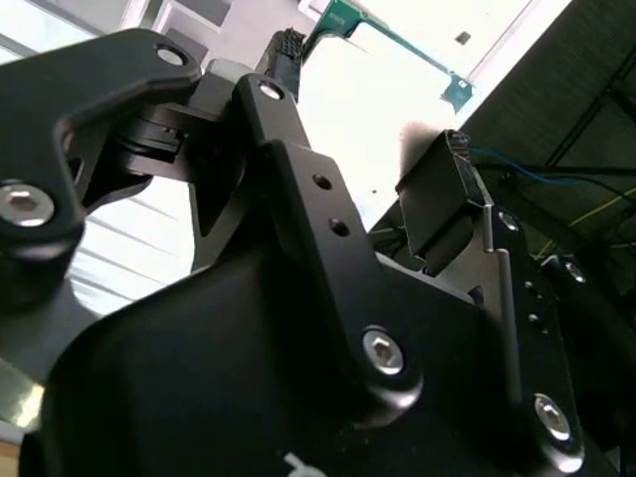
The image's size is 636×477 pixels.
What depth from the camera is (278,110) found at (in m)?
0.107

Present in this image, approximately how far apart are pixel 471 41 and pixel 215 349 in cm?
32.2

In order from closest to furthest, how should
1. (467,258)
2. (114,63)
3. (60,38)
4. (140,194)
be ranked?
(114,63)
(467,258)
(60,38)
(140,194)

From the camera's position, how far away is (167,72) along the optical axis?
0.332 feet

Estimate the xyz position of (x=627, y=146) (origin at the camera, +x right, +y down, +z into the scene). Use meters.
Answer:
(0.784, -0.233, 1.287)

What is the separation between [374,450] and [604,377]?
0.224 ft

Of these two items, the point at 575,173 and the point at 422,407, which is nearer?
the point at 422,407

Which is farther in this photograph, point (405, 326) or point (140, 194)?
point (140, 194)

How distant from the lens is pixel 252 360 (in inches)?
2.70

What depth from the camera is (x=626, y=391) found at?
0.105 metres

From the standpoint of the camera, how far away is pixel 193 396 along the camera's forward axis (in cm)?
6.1

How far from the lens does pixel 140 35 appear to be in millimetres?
106

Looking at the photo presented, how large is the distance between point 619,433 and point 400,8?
276 mm

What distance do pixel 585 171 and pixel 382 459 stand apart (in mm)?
1238

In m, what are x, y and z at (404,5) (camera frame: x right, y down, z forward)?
(0.053, -0.142, 0.311)

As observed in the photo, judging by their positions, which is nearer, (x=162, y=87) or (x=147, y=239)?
(x=162, y=87)

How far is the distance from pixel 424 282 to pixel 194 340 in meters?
0.049

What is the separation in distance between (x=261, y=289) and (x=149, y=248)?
15.57 inches

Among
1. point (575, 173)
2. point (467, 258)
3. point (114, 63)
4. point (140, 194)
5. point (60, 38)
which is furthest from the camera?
point (575, 173)

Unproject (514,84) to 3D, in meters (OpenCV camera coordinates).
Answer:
(0.451, -0.356, 1.173)

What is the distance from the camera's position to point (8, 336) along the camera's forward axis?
0.062 metres

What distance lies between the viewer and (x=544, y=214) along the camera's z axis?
1438 millimetres

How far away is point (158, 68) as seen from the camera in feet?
0.330
